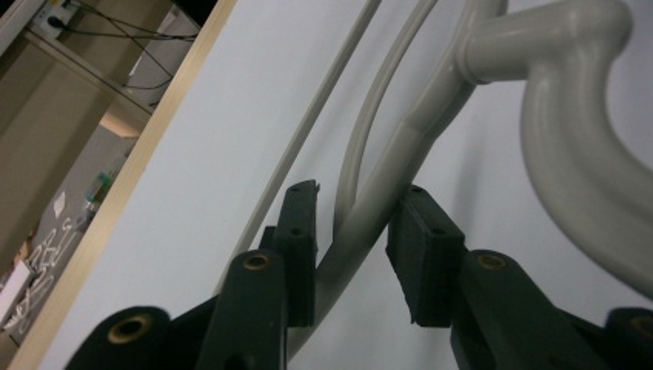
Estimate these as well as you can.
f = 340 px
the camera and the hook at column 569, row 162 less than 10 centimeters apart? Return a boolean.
true

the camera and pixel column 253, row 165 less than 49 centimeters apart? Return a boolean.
true

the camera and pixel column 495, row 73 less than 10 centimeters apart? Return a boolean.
true

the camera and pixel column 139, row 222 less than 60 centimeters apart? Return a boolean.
true

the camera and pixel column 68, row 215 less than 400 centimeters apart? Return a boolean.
true

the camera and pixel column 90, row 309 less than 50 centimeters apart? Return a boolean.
true

